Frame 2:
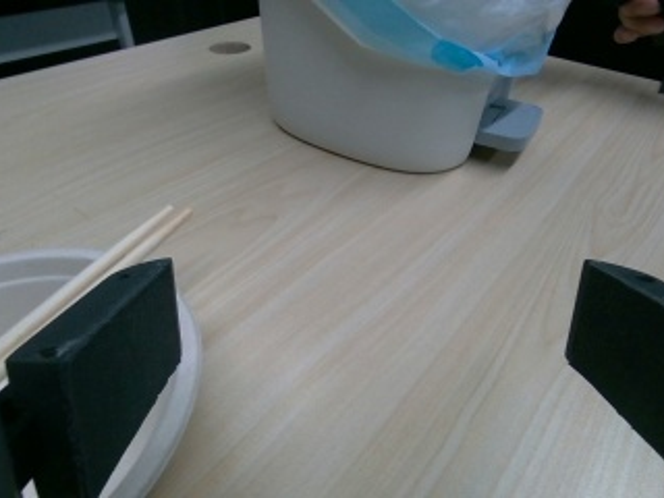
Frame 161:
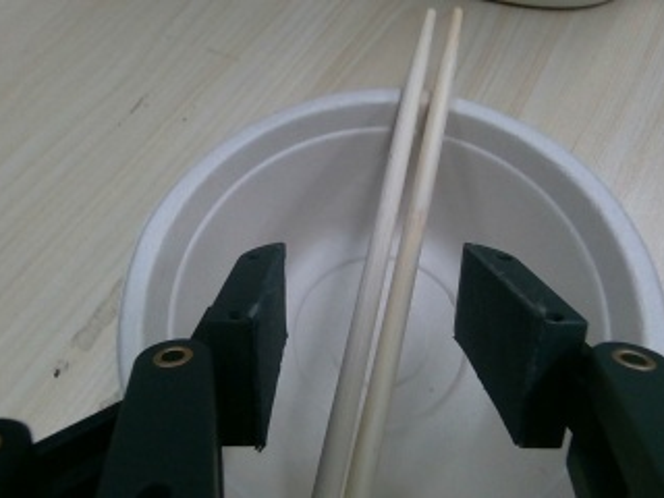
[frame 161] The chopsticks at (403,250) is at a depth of 93 mm.
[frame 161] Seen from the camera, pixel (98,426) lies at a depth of 62 mm.
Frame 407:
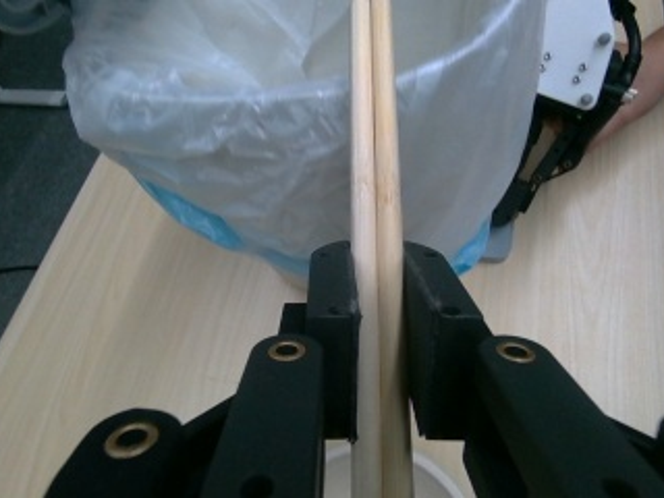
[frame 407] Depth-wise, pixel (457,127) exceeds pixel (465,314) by 101 mm.
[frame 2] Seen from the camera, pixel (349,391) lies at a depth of 191 mm.
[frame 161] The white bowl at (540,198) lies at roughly 129 mm from the camera.
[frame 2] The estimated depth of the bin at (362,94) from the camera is 297 mm.
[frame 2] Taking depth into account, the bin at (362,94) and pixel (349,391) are 195 mm apart.
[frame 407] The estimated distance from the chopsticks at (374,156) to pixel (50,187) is 1719 mm.
